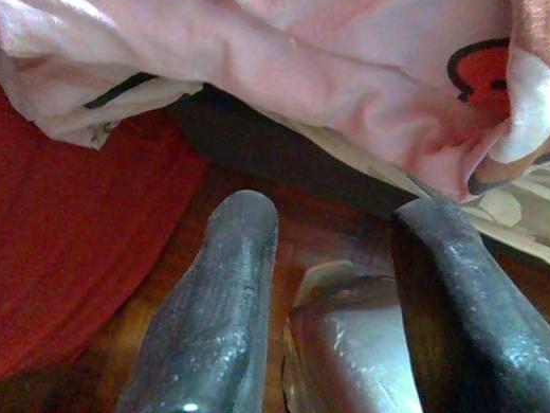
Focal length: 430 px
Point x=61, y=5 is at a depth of 6.6 inches.
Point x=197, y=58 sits 7.2 inches from the camera.
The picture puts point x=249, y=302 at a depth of 2.5 inches.
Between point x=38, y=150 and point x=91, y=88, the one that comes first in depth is point x=91, y=88.
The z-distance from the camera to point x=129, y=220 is 17.7 inches.
